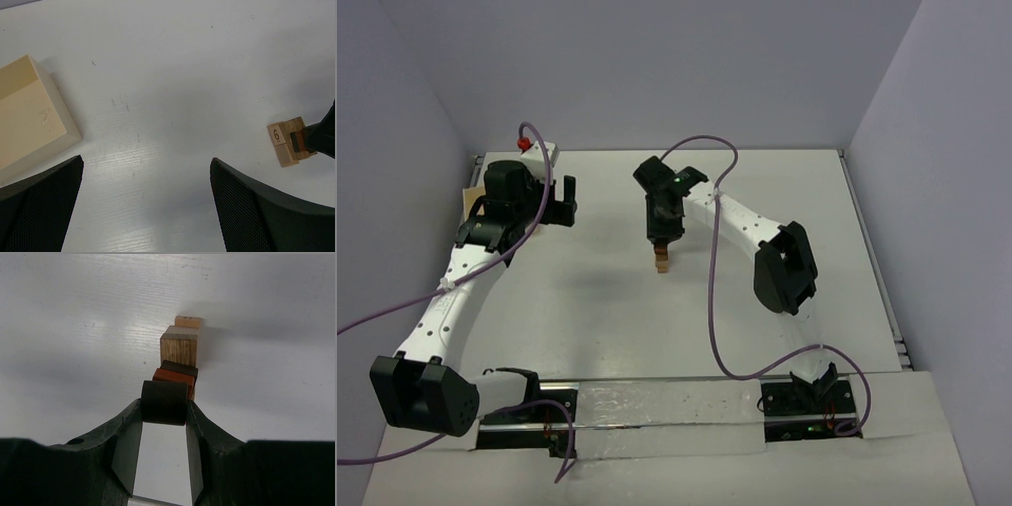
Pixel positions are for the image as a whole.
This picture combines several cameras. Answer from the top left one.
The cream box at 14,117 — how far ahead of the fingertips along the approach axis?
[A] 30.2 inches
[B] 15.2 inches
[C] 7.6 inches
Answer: [C]
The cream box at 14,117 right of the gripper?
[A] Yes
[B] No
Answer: [B]
